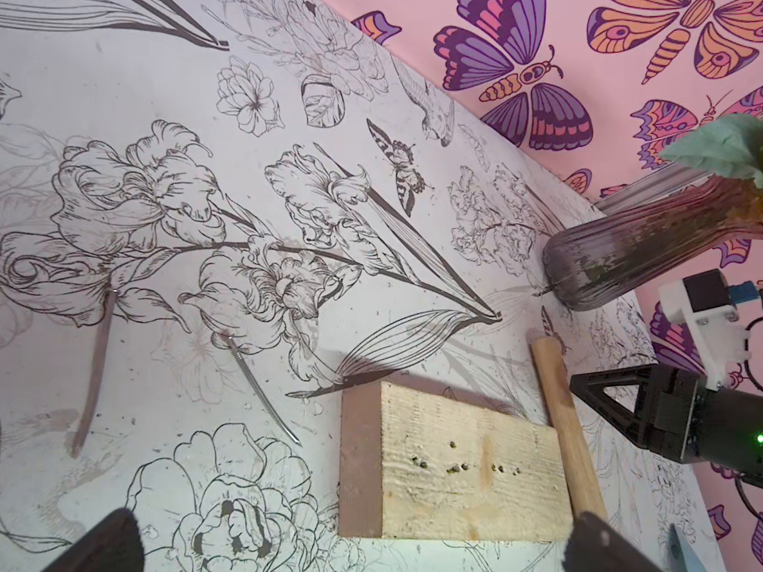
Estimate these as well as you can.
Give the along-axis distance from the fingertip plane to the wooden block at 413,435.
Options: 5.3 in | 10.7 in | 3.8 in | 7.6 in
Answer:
5.3 in
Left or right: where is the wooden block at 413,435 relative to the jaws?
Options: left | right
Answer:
right
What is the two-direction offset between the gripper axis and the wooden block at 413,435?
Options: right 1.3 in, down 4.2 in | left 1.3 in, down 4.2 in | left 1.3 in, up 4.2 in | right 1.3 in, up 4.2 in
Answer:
right 1.3 in, down 4.2 in
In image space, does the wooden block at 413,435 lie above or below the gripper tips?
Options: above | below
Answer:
above
